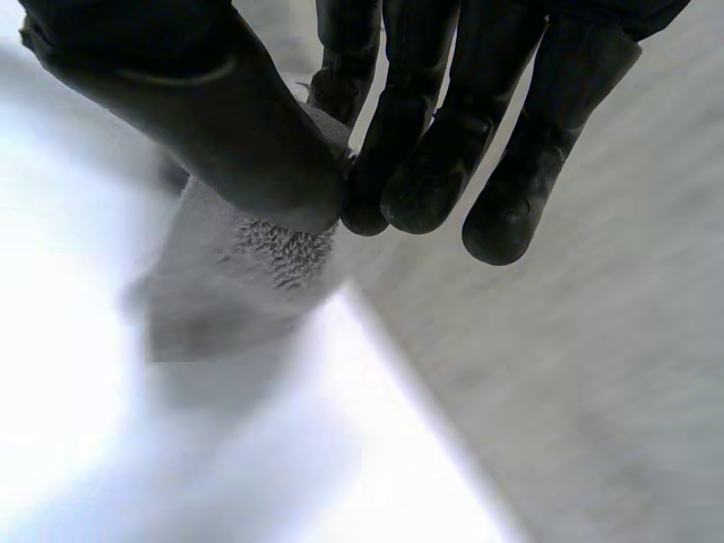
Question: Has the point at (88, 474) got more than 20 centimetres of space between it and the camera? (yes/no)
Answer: Yes.

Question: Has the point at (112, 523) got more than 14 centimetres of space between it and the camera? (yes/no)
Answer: Yes.

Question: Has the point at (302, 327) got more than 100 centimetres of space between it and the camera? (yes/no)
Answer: No.

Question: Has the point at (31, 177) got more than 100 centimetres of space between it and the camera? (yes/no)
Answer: No.

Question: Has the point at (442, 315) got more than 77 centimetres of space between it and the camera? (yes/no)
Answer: No.

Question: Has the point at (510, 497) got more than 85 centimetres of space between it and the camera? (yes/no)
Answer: No.

